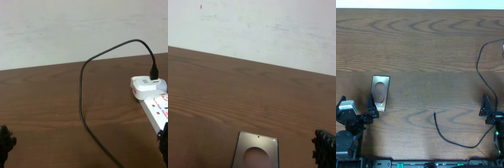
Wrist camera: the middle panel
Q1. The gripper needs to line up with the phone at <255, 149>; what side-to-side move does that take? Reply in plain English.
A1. Seen from the wrist camera, the phone at <255, 149> is offset from the fingertips by 2.4 centimeters to the right.

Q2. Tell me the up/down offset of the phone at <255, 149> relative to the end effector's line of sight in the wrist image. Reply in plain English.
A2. According to the wrist camera, the phone at <255, 149> sits relative to the claw's center line at 15.6 centimeters down.

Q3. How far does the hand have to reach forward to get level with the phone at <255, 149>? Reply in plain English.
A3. For the fingertips to be even with the phone at <255, 149>, the arm must advance 12.5 centimeters.

